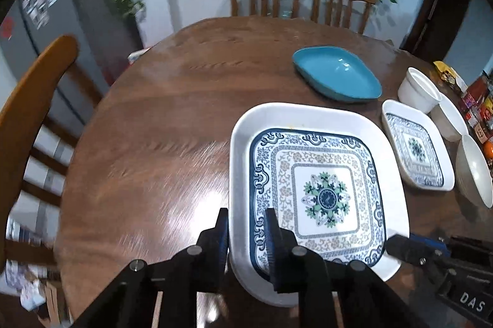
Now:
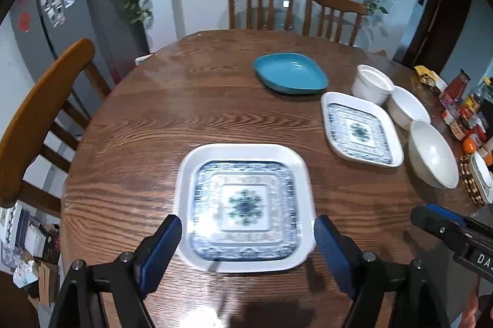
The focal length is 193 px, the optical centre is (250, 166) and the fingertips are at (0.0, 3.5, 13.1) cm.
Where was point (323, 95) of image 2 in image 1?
[382, 104]
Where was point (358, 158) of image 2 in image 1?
[420, 183]
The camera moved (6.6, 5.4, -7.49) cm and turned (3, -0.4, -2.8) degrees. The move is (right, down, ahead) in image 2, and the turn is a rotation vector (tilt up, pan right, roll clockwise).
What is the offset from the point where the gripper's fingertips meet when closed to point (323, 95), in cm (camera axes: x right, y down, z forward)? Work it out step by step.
Same point in image 1: (382, 104)
Lens distortion: too large to triangulate
Depth ≈ 29.4 cm
Right of the camera ≈ 12.4 cm
Down from the camera ≈ -12.1 cm
Offset = (right, down, depth) - fingertips = (12.4, -12.1, 29.4) - (0.0, 3.5, 13.1) = (12.4, -15.6, 16.3) cm
Is that point where the fingertips would close? no
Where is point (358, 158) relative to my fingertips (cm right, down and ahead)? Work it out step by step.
Same point in image 1: (420, 183)
Lens distortion: too large to triangulate
Depth ≈ 24.4 cm
Right of the camera ≈ 15.4 cm
Down from the camera ≈ -1.2 cm
Offset = (right, down, depth) - fingertips = (15.4, -1.2, 24.4) - (0.0, 3.5, 13.1) = (15.4, -4.7, 11.3) cm
Is that point where the fingertips would close? no
